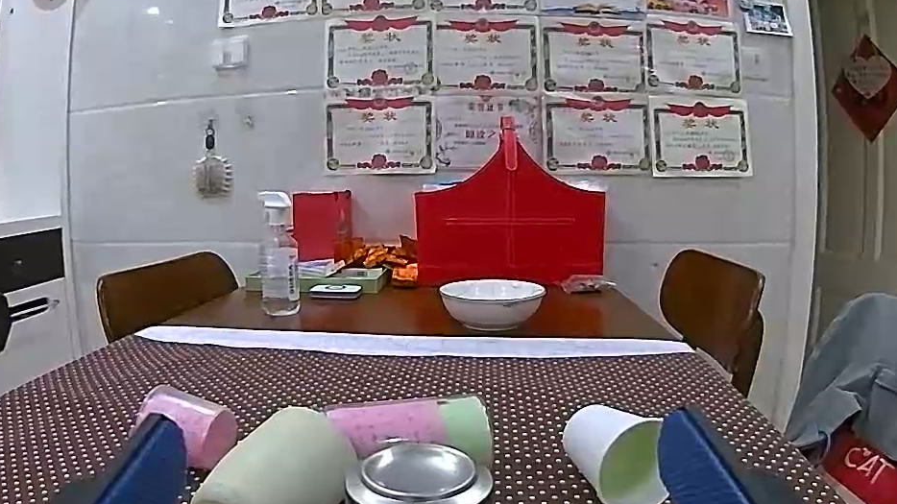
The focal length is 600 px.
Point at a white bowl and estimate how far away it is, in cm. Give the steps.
Position in the image: (491, 301)
Opposite edges: (444, 305), (539, 305)
Apparent span = 539 − 444 = 95 px
Actual span ≈ 14.6 cm
Depth = focal length × actual span ÷ apparent span = 600 × 14.6 ÷ 95 = 92.2 cm
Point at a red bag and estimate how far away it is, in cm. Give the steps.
Position in the image: (509, 228)
Opposite edges: (414, 202), (605, 199)
Apparent span = √((605 − 414)² + (202 − 199)²) = 191 px
Actual span ≈ 41.0 cm
Depth = focal length × actual span ÷ apparent span = 600 × 41.0 ÷ 191 = 128.8 cm
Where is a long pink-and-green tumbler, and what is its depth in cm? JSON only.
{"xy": [413, 426], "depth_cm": 41.6}
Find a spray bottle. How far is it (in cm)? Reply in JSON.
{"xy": [278, 268], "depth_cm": 101.6}
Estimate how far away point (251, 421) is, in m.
0.551
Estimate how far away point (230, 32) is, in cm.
146.1
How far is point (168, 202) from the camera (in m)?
1.530
